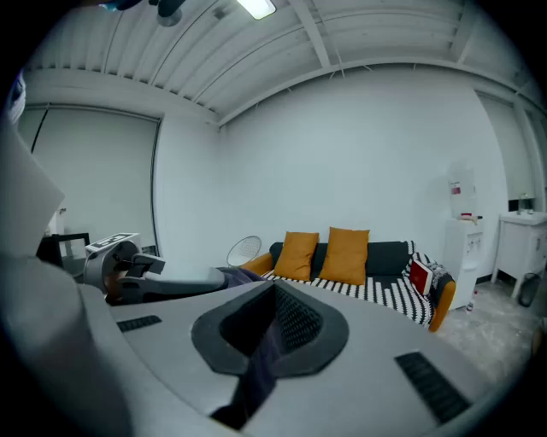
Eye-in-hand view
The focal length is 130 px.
> Tell me how much more distant the surface at 222,231 is than the surface at 373,154.
0.99 m
> How much distance separates the camera from the sofa seen at 376,277?
0.95 m
> Is it the surface at 381,213 or the surface at 222,148 that's closer to the camera?
the surface at 381,213
